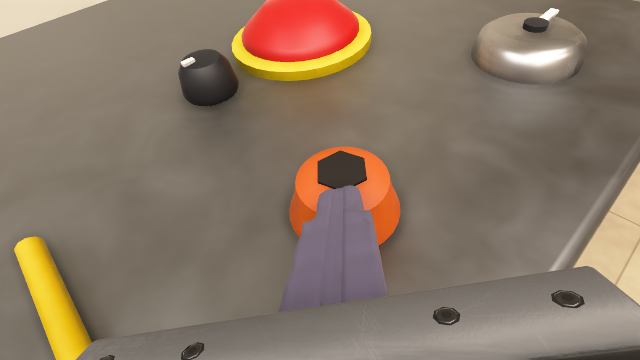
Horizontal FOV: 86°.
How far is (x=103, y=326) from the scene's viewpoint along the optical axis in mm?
191

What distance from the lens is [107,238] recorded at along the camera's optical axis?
0.232m

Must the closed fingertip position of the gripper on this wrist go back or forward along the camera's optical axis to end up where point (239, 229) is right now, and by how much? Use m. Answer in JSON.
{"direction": "forward", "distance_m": 0.042}

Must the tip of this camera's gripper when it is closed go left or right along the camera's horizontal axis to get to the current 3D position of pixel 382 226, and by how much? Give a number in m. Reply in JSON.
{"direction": "right", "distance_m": 0.024}

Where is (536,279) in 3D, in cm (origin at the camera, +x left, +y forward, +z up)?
(-4.2, 6.7, -1.9)

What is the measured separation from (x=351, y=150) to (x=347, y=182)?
30mm

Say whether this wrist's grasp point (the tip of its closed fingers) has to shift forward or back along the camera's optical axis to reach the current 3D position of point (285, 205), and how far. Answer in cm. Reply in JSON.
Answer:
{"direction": "forward", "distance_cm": 5.2}

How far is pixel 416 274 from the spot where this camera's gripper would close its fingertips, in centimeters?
5.7

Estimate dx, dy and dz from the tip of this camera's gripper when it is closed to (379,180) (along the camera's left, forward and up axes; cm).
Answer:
(-2.2, 1.2, 1.5)

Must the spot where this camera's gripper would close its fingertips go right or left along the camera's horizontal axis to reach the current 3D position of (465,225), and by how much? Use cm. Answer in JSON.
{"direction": "right", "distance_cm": 7.7}

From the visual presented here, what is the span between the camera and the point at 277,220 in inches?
9.00

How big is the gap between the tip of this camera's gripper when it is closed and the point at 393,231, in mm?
43

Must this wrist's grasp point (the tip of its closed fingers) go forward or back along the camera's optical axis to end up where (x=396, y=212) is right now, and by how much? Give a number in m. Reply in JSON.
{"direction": "forward", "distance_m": 0.027}

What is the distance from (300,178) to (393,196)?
0.189ft

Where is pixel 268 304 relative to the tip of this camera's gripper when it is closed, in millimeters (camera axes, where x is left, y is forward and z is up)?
(41, 6, -54)

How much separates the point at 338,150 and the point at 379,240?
6.0 cm

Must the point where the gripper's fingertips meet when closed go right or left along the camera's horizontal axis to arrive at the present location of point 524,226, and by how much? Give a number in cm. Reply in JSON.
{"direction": "right", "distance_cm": 11.1}

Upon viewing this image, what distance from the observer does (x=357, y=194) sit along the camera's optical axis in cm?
16.6

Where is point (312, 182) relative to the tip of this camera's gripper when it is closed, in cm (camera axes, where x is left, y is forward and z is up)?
(1.7, 1.3, 1.4)

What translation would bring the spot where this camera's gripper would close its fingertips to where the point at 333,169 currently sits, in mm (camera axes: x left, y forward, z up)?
(5, 15, 21)
